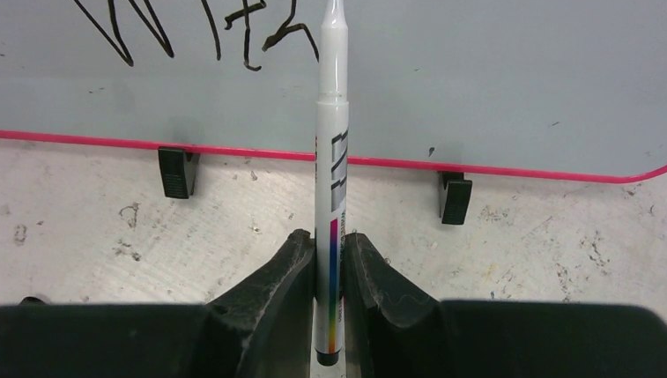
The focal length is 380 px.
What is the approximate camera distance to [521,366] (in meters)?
0.029

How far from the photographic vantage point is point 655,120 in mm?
186

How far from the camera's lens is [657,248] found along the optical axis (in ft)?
0.839

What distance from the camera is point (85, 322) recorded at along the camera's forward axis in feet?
0.102

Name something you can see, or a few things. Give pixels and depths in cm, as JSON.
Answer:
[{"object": "marker", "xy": [333, 157], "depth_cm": 11.5}]

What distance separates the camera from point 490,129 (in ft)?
0.638

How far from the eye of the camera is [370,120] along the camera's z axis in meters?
0.191

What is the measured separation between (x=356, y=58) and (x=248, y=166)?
104 millimetres

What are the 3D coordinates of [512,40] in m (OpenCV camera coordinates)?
(0.072, -0.060, 0.152)

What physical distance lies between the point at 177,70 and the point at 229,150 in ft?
0.178

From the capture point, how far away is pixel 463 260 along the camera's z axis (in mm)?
240

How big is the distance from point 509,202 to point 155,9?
8.84 inches

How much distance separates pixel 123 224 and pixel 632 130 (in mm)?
281

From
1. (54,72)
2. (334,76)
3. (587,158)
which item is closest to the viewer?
(334,76)

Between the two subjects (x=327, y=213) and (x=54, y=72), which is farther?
(x=54, y=72)

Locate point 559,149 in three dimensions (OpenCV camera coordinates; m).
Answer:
(0.123, -0.021, 0.205)

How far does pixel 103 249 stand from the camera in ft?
0.718

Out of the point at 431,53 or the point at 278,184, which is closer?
the point at 431,53
